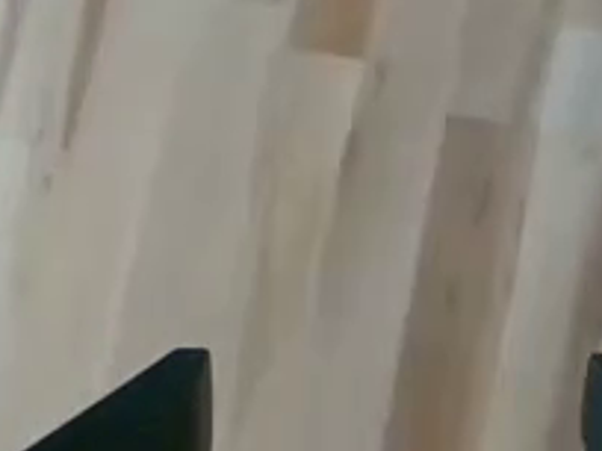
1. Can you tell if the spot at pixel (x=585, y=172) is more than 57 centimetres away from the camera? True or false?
false
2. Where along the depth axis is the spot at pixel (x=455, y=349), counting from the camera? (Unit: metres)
It's 0.430 metres away.
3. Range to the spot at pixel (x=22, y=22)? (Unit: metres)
0.493 metres, roughly.
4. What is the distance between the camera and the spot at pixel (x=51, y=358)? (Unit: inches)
Somewhere near 18.2 inches.
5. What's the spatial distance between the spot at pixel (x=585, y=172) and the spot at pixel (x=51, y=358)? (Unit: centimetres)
Around 26.7 centimetres.
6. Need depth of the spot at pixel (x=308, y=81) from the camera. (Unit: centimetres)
It's about 46.1 centimetres away.
